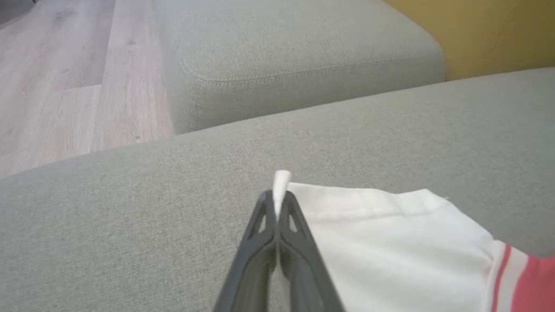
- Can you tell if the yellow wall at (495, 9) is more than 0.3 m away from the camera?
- yes
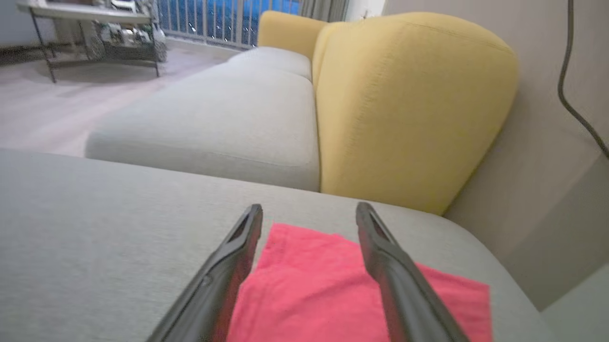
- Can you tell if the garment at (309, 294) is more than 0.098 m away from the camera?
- yes
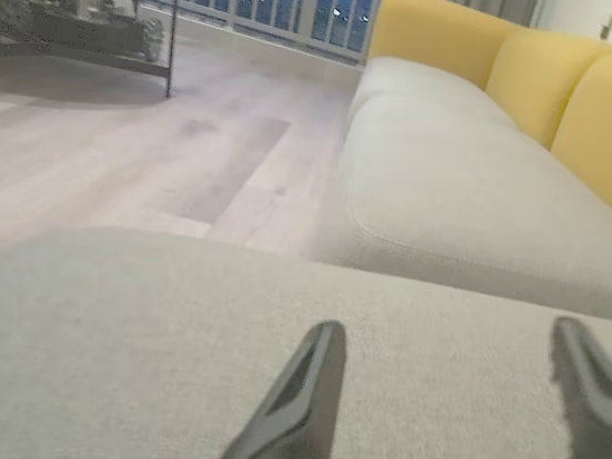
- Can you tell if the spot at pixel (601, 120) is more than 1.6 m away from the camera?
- no
